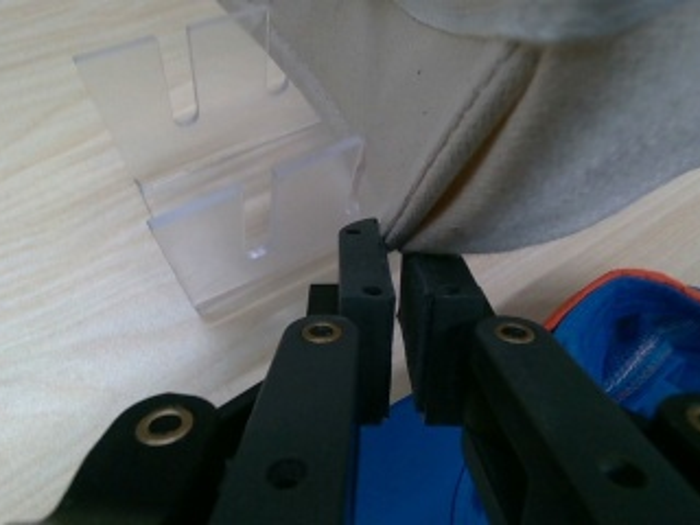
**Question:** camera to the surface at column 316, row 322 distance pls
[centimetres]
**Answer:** 8.0 cm.

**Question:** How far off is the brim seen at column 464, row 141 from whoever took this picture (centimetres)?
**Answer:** 8.6 cm.

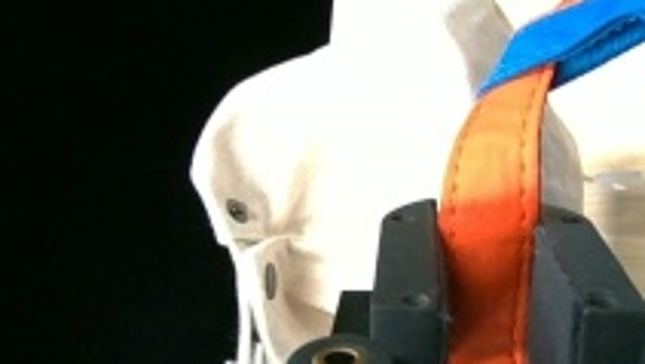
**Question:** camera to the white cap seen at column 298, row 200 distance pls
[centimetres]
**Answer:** 24.4 cm.

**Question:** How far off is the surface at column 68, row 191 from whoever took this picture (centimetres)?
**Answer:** 123.8 cm.

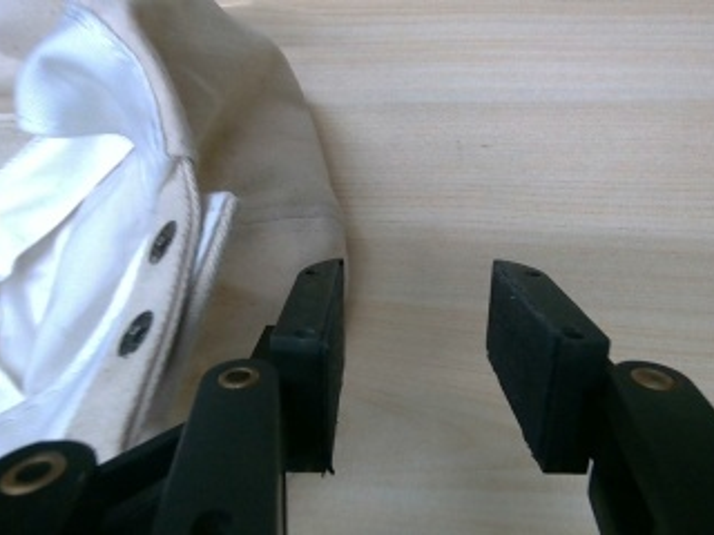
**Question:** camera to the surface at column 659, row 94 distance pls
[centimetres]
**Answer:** 17.0 cm.

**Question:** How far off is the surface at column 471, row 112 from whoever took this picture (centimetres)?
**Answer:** 18.7 cm.

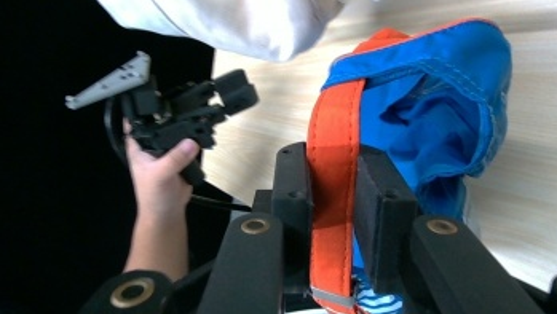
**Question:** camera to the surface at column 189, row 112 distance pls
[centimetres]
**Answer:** 37.7 cm.

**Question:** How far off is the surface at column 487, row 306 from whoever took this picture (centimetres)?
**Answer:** 5.0 cm.

